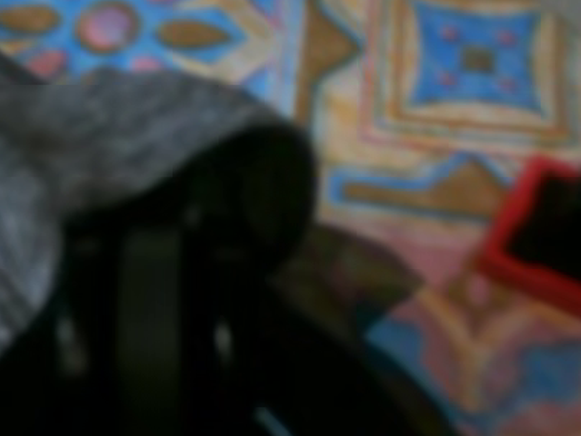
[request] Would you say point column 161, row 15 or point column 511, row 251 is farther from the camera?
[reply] point column 161, row 15
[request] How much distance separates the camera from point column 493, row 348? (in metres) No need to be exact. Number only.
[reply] 0.17
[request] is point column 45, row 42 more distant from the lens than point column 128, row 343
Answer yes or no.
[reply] yes
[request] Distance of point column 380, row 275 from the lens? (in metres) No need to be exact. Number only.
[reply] 0.17
